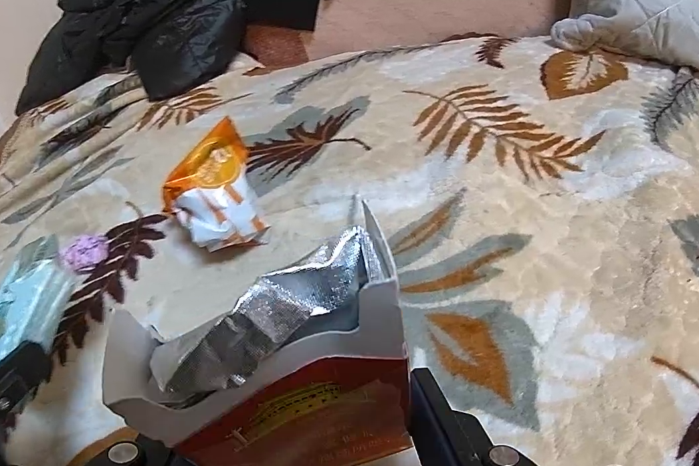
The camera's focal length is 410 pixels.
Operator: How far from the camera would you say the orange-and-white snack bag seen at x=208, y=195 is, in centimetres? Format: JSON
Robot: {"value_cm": 21.8}
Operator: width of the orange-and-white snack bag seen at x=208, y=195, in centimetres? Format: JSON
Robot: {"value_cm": 5.0}
